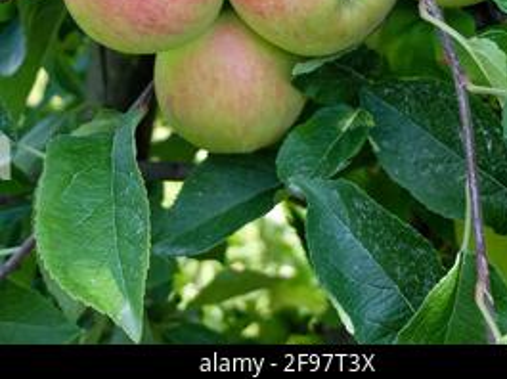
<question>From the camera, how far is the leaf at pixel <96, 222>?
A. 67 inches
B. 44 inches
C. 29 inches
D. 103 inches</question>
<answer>C. 29 inches</answer>
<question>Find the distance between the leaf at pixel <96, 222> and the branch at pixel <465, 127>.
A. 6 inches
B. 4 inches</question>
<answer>A. 6 inches</answer>
